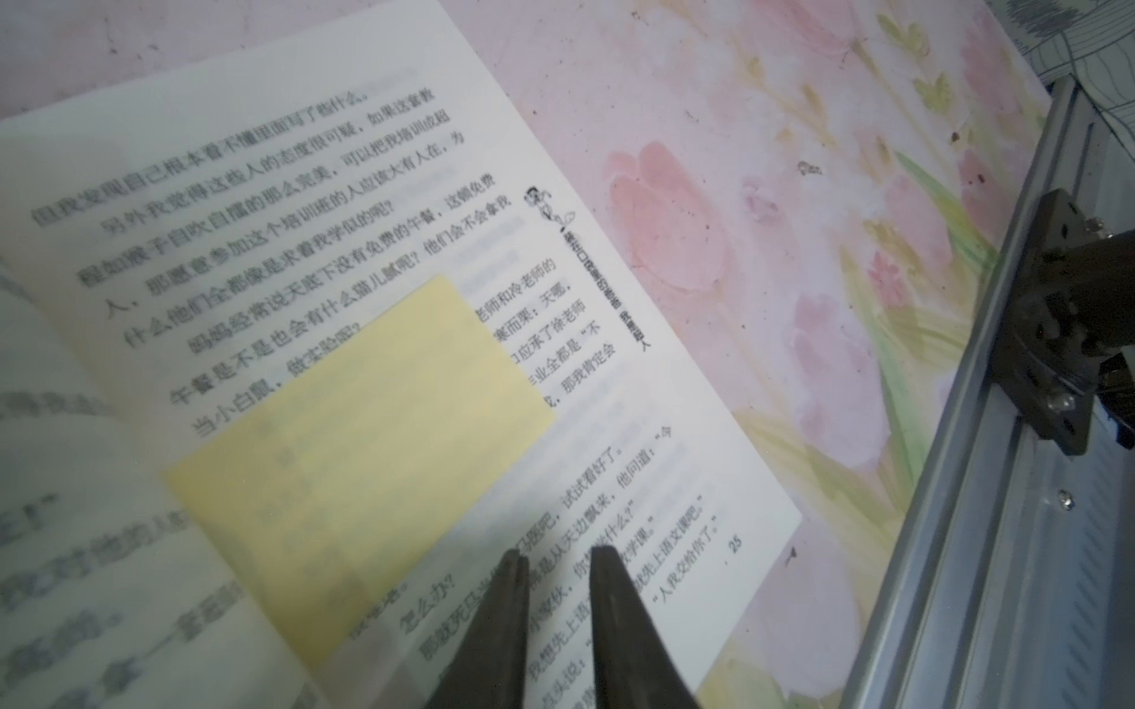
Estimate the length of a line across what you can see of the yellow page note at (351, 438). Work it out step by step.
Physical span: about 5.4 cm
Edge pixels: (301, 374), (434, 545)
Apparent span = sqrt((434 - 301)^2 + (545 - 374)^2) = 217 px
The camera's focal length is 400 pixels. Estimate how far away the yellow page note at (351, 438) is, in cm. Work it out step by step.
Distance from the camera = focal length * physical span / apparent span = 400 * 5.4 / 217 = 10.0 cm
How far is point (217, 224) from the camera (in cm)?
10.3
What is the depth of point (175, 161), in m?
0.10
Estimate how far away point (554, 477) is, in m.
0.12
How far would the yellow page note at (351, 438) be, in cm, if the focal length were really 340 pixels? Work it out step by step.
Distance from the camera = focal length * physical span / apparent span = 340 * 5.4 / 217 = 8.5 cm
